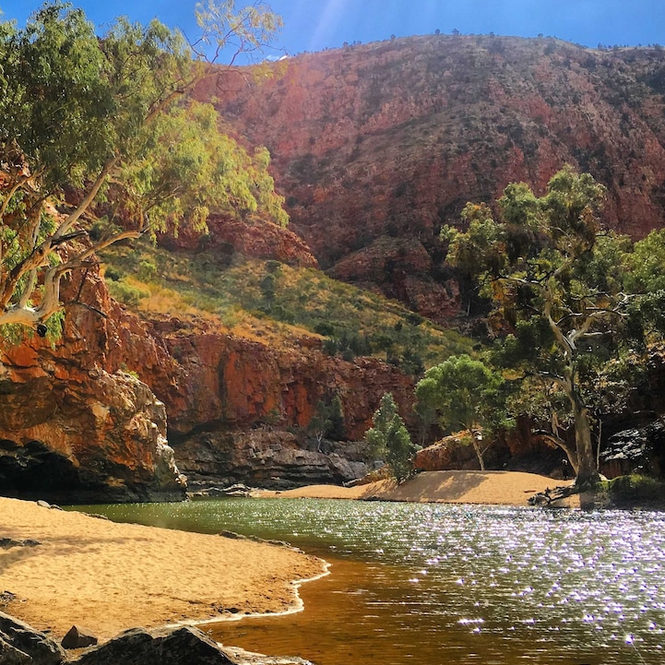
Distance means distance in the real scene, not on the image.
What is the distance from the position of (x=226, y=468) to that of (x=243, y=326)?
15153 mm

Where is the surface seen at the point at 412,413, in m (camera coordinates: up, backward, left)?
(-9.10, -67.47, -8.94)

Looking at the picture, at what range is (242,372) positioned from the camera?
2453 inches

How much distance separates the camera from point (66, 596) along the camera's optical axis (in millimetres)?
8484

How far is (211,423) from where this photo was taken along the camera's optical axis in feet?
201

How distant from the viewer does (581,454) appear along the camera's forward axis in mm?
31096

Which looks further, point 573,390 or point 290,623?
point 573,390

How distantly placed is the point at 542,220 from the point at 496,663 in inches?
1268

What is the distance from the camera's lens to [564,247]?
35.3 metres

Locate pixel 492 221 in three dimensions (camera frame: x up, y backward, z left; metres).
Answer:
(6.38, -35.59, -9.24)

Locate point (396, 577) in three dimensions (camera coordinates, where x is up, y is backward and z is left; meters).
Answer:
(-4.52, -11.01, -1.17)

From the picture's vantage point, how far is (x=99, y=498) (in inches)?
1639

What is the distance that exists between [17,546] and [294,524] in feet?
43.3

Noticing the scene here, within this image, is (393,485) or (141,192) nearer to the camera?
(141,192)

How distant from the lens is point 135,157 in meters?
17.8

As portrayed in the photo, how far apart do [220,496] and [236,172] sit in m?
35.6

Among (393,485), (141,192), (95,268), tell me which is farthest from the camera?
(393,485)

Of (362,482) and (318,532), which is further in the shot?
(362,482)

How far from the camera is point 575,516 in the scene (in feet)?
78.9

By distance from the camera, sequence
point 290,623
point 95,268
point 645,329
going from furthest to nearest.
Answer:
point 95,268
point 645,329
point 290,623

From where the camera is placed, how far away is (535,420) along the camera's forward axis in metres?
44.3

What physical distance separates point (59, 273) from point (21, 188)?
394 centimetres

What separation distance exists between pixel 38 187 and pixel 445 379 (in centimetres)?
3625
